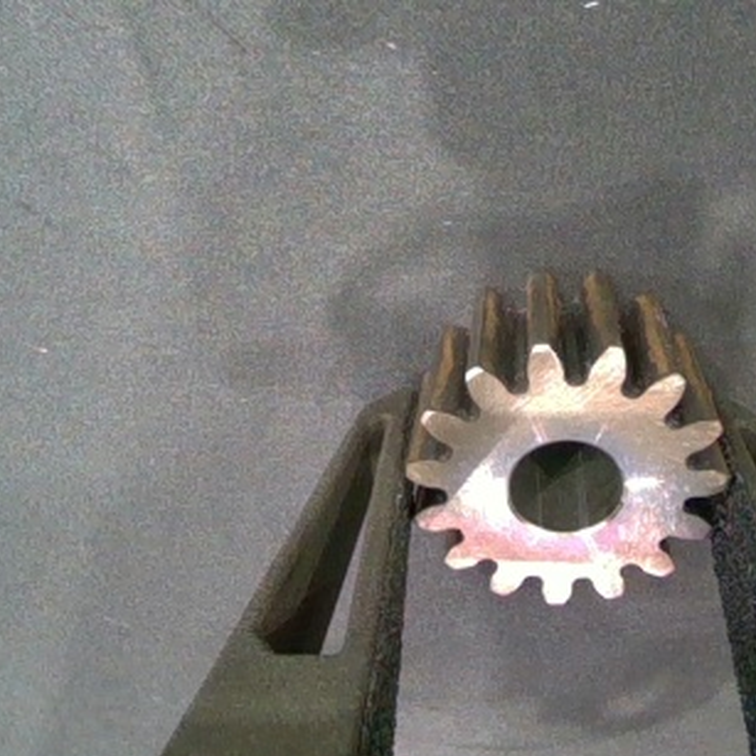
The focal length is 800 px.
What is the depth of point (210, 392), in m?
0.127
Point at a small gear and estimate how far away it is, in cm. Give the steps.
Location: (567, 476)
Opposite edges: (494, 293), (619, 593)
Apparent size = sqrt((619 - 494)**2 + (593 - 293)**2) = 325 px
True size ~ 4.6 cm
Distance = focal length * true size / apparent size = 800 * 4.6 / 325 = 11.3 cm
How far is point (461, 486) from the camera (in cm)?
10.4
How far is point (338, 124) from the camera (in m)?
0.104
